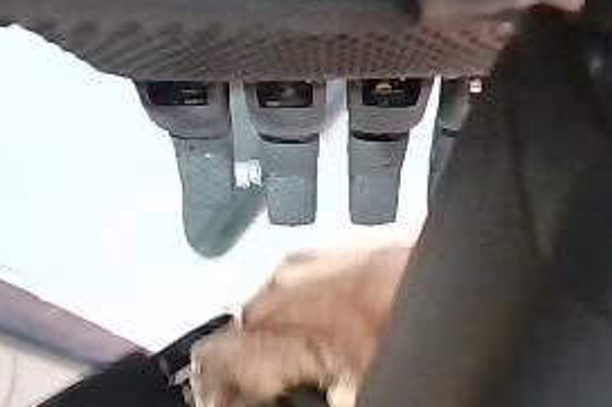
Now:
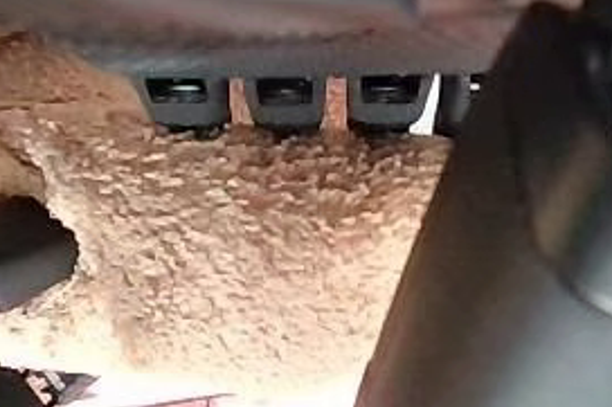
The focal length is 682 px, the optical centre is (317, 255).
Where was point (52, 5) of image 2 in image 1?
on the gripper
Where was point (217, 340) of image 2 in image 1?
moved
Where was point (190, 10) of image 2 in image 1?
on the gripper
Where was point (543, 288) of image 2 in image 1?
on the gripper
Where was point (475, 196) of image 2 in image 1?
on the gripper
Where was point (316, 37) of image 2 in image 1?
on the gripper
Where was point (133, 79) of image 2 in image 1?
on the gripper
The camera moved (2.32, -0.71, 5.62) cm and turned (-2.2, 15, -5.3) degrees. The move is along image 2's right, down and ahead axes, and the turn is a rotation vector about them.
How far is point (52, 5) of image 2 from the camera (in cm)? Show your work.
In image 1: it moves with the camera, so can't triangulate
Depth by eye ≈ 6.4 cm
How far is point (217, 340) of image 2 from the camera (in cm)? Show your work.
In image 1: it moved, so can't triangulate
Depth by eye ≈ 14.0 cm
